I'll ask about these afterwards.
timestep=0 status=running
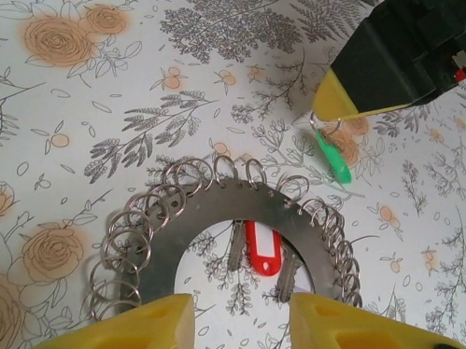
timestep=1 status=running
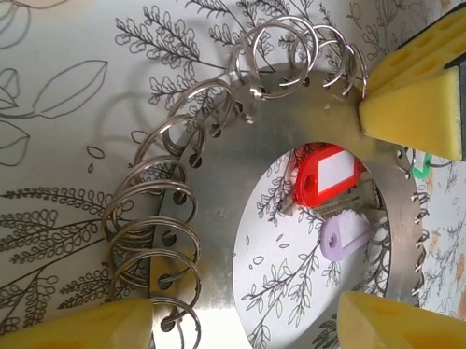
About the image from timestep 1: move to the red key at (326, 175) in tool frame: Right: 34 mm, up: 9 mm, forward: 60 mm
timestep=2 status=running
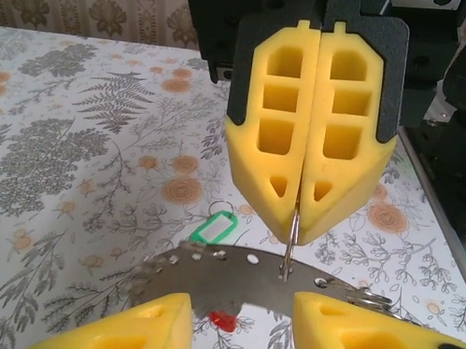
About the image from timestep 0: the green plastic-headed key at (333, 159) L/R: Right
